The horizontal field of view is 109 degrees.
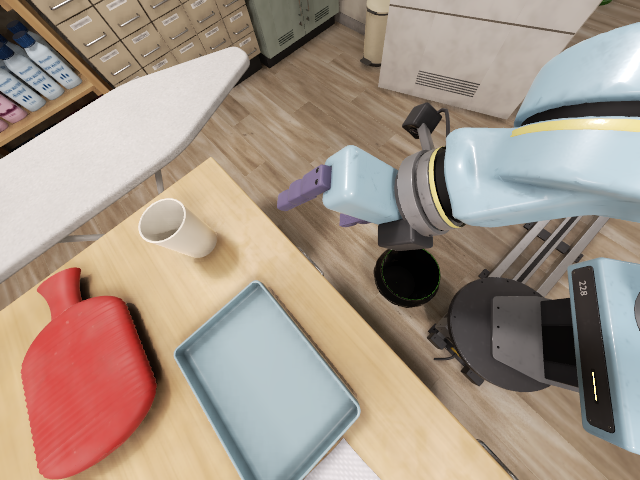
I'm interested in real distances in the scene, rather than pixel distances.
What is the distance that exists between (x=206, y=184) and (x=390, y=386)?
1.765ft

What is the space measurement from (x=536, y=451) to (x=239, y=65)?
1876mm

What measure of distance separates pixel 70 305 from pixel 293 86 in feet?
6.788

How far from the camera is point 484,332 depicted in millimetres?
929

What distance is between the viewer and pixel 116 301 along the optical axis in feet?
1.333

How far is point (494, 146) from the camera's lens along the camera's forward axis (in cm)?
13.2

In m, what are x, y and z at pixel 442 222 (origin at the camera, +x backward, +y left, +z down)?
(-0.164, -0.088, -0.013)

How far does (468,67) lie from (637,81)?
186.1 centimetres

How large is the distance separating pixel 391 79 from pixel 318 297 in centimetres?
191.2

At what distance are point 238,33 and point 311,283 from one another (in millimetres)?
2080

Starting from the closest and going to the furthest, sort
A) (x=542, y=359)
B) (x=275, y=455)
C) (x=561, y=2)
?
(x=275, y=455) → (x=542, y=359) → (x=561, y=2)

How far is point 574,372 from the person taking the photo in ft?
2.438

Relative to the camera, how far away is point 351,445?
1.083ft

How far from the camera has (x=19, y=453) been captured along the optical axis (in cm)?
37.0

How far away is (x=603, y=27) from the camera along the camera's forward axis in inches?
70.15

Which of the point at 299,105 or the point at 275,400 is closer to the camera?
the point at 275,400

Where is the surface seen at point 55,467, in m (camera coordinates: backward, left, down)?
(-0.324, 0.377, 0.325)

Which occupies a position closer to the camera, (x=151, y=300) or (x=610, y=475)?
(x=151, y=300)

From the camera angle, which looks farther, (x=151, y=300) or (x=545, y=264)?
(x=545, y=264)

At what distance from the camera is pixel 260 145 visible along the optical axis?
5.654ft

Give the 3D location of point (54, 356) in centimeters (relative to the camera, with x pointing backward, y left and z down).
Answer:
(-37.5, 43.7, 19.2)

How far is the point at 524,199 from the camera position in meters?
0.119

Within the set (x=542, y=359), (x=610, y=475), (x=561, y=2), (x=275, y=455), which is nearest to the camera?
(x=275, y=455)
